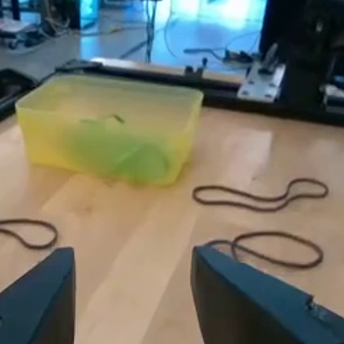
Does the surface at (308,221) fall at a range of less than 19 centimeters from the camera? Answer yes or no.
No
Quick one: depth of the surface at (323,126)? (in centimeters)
Approximately 64.0 centimeters.
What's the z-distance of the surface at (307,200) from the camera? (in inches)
About 18.5 inches.
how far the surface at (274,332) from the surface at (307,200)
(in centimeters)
About 41.5 centimeters, straight-line.
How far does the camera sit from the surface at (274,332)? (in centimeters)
7.0 centimeters from the camera.
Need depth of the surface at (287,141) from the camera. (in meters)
About 0.588 meters from the camera.
